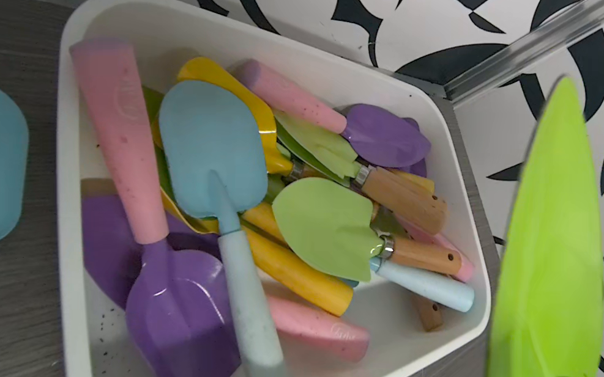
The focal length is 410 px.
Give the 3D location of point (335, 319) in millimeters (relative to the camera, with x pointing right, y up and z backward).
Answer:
(28, -93, -320)

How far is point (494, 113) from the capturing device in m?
0.643

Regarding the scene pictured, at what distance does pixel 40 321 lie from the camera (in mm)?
260

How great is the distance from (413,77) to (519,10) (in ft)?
0.590

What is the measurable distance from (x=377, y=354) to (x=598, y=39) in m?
0.520

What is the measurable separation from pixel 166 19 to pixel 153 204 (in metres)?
0.111

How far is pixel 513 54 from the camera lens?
58.8 centimetres

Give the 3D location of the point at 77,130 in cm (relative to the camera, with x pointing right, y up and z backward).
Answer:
(-10.2, 2.7, -22.7)

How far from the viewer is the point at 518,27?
54.5 cm

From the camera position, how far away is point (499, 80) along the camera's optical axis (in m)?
0.621

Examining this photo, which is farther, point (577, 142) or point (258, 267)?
point (258, 267)

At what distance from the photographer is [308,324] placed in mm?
307

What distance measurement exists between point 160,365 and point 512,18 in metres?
0.552

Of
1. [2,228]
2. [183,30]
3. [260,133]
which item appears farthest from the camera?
[260,133]

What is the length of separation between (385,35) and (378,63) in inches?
2.43

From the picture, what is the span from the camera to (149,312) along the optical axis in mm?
258

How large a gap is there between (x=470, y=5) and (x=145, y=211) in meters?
0.432

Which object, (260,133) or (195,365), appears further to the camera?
(260,133)

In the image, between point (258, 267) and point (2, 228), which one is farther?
point (258, 267)

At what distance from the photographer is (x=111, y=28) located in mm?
264

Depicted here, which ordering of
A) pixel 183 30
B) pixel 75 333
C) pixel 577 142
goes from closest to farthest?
pixel 577 142 → pixel 75 333 → pixel 183 30

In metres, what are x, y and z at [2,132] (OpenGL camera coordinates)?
(-0.153, 0.029, -0.265)

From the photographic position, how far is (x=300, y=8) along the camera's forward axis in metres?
0.429
